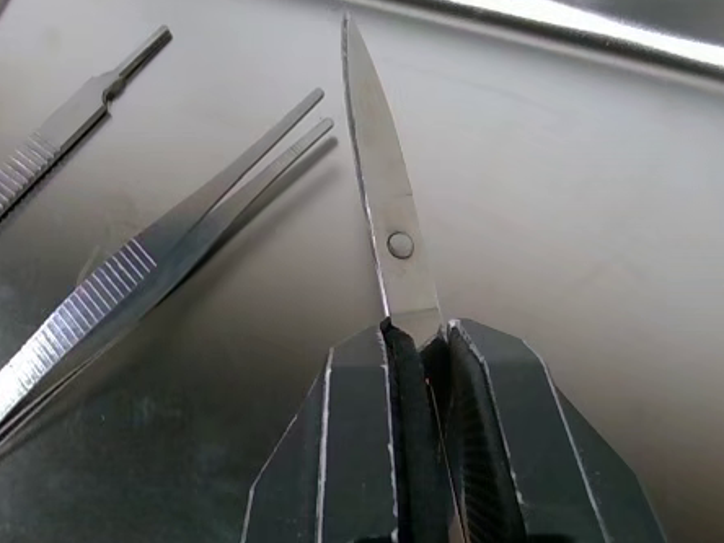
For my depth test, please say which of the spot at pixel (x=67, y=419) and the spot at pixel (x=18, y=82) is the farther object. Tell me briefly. The spot at pixel (x=18, y=82) is the more distant one.
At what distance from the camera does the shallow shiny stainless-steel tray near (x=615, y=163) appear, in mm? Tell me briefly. The camera is 141 mm from the shallow shiny stainless-steel tray near (x=615, y=163).
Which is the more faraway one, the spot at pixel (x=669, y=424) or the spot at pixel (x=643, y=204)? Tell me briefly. I'd go with the spot at pixel (x=643, y=204).
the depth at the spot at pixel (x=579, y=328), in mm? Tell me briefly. Looks like 124 mm.
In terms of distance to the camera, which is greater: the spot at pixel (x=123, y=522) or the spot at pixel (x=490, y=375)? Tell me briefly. The spot at pixel (x=123, y=522) is the farther one.
